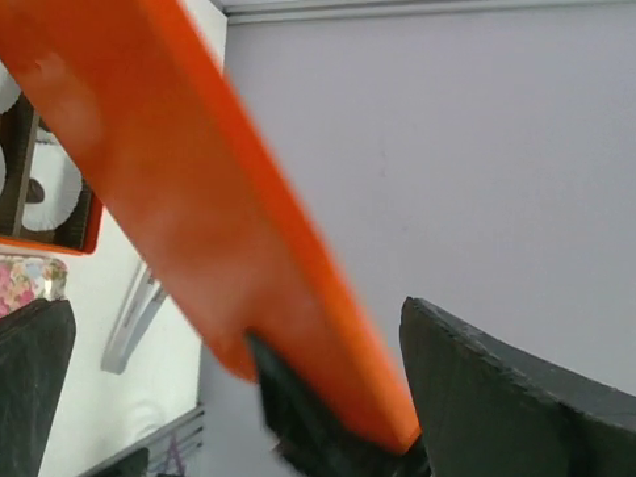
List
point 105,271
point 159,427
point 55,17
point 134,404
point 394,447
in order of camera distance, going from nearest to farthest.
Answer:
point 55,17 < point 394,447 < point 105,271 < point 134,404 < point 159,427

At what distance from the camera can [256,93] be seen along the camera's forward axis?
104.4 cm

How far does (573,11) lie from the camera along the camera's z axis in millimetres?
918

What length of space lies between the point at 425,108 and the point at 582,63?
23.5 cm

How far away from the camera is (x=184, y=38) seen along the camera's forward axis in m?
0.237

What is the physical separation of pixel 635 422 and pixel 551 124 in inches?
36.77

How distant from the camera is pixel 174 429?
3.080 feet

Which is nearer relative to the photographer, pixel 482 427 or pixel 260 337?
pixel 482 427

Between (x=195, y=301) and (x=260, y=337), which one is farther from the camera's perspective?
(x=195, y=301)

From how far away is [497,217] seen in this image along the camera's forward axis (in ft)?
3.095

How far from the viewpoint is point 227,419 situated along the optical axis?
1.067 meters

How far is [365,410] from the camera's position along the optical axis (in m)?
0.312

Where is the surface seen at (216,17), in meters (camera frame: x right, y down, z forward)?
(-0.178, -0.382, 0.964)

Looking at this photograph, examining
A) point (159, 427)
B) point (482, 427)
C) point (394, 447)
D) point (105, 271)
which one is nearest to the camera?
point (482, 427)

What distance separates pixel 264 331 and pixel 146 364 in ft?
1.810

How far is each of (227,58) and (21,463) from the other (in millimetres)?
1034

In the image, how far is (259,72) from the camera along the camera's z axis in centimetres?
104.3

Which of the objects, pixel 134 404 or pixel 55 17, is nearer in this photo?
pixel 55 17

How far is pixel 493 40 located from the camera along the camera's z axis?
94.6cm

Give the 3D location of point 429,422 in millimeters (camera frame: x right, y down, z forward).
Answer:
(23, 38, 124)

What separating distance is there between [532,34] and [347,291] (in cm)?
80.2

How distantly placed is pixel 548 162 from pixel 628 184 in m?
0.111

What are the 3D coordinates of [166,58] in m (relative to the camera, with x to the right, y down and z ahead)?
(-0.066, -0.078, 0.238)
